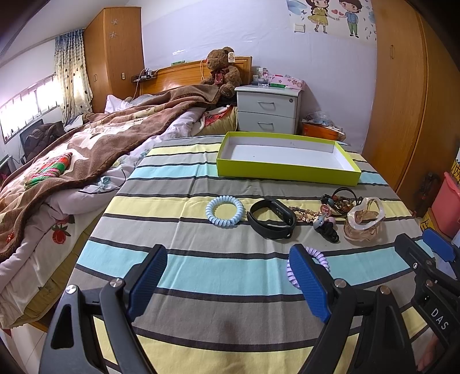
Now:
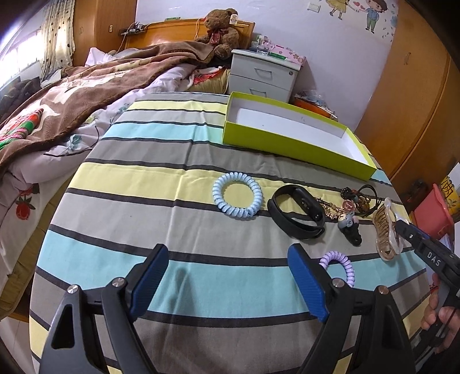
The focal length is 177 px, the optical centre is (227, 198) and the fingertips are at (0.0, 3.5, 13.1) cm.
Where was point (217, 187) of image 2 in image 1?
[209, 207]
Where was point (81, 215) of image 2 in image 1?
[114, 230]
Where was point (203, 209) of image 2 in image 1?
[198, 222]
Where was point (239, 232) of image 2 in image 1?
[223, 236]
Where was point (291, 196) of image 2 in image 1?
[269, 209]
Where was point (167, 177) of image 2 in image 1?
[175, 203]
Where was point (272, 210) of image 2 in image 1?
[249, 219]
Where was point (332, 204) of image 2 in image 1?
[310, 210]
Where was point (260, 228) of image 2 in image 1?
[240, 233]
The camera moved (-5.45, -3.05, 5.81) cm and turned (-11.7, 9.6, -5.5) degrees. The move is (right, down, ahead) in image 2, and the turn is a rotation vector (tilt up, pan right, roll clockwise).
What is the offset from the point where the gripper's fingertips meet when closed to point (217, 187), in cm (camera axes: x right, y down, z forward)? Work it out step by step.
Same point in image 1: (209, 207)
Lens distortion: small
Without the rotation = (209, 207) rotated by (11.7, -9.6, 5.5) degrees = (179, 167)
Shift in x = 179 - 217 = -38 px
Pixels from centre = 179 - 227 = -48 px
Depth = (focal length * move right - pixels from centre * move ahead) / shift = (177 * (-5.45) - (-48) * 5.81) / (-38) = (-964.65 - (-278.88)) / (-38) = -685.77 / (-38) = 18.0 cm
Right of the camera = (x - centre x) * depth / focal length = (217 - 227) * 18.0 / 177 = -1.0 cm
Down from the camera = (y - centre y) * depth / focal length = (187 - 198) * 18.0 / 177 = -1.1 cm
From the fingertips = (right, down, depth) - fingertips = (-1.0, -1.1, 18.0) - (0.0, 3.5, 13.1) = (-1.0, -4.6, 4.9) cm
Between the fingers? no
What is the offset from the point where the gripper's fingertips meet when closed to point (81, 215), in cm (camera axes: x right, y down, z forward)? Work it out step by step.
Same point in image 1: (114, 230)
Lens distortion: significant, but it mostly cancels in the depth
Without the rotation = (114, 230) rotated by (11.7, -9.6, 5.5) degrees = (67, 181)
Shift in y = 181 - 215 = -34 px
Pixels from centre = 181 - 198 = -17 px
Depth = (focal length * move down - pixels from centre * move ahead) / shift = (177 * (-3.05) - (-17) * 5.81) / (-34) = (-539.85 - (-98.77)) / (-34) = -441.08 / (-34) = 13.0 cm
Right of the camera ≈ -14.4 cm
Down from the camera ≈ 1.8 cm
From the fingertips = (right, down, depth) - fingertips = (-14.4, 1.8, 13.0) - (0.0, 3.5, 13.1) = (-14.4, -1.7, -0.1) cm
Between the fingers? no
